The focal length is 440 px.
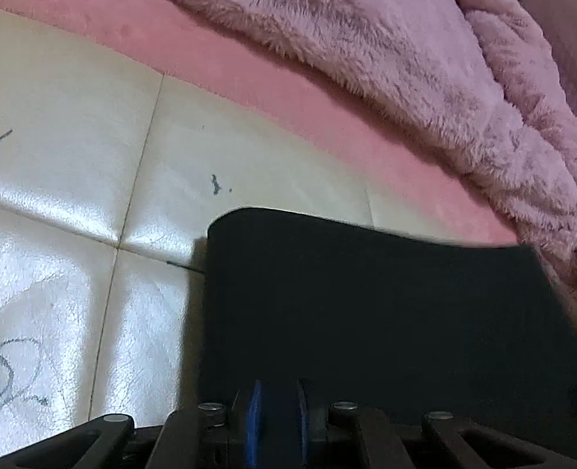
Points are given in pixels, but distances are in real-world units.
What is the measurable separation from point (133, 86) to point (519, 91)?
84.1 centimetres

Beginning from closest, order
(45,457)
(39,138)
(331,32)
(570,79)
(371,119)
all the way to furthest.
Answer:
(45,457) → (39,138) → (331,32) → (371,119) → (570,79)

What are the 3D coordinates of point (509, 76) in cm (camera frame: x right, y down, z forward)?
(50.8, -37.8, 87.0)

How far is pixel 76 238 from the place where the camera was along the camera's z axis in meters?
0.211

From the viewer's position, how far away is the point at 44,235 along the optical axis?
0.655ft

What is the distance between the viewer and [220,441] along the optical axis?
89 millimetres

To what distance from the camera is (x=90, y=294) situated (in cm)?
20.2

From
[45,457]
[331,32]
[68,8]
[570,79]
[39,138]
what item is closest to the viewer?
[45,457]

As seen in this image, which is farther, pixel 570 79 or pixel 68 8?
pixel 570 79

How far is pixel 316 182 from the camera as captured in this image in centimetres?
35.6

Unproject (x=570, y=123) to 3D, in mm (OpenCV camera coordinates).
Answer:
(551, -233, 707)

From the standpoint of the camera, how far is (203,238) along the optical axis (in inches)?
10.29

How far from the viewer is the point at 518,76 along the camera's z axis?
0.848m

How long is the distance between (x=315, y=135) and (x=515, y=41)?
931 millimetres

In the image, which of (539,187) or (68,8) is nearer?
(68,8)

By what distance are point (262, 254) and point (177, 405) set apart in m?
0.093

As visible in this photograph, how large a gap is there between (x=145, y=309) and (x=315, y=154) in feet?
0.703

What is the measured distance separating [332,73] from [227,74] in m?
0.103

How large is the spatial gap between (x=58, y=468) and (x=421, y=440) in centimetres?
7.8

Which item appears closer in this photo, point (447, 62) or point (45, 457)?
point (45, 457)

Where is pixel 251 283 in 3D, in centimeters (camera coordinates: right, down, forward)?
(-1.9, 2.6, 22.6)

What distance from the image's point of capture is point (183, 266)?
24.4cm

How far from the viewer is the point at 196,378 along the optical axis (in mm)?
215
